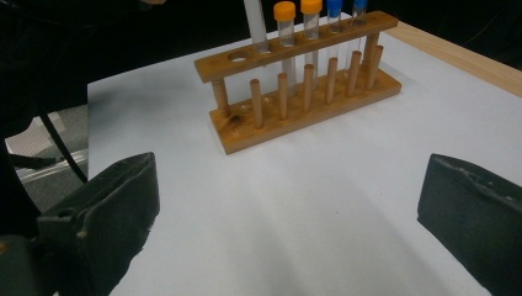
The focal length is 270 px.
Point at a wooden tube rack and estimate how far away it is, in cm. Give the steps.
Location: (250, 121)
Edges: (218, 105), (380, 57)
Apparent span = sqrt((380 - 218)^2 + (105 - 57)^2) = 169 px
Actual span ≈ 19.3 cm
Distance from the camera = focal length * actual span / apparent span = 270 * 19.3 / 169 = 30.8 cm
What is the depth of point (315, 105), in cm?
32.4
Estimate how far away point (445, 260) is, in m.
0.20
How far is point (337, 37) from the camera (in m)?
0.29
